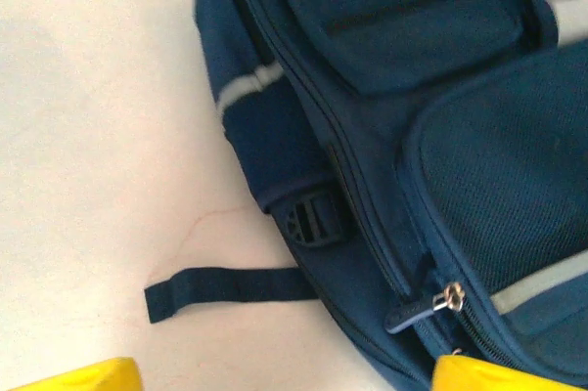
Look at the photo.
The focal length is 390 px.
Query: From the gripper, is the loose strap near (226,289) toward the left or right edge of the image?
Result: left
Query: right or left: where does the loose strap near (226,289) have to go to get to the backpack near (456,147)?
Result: right
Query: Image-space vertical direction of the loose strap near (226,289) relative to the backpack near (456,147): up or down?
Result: down
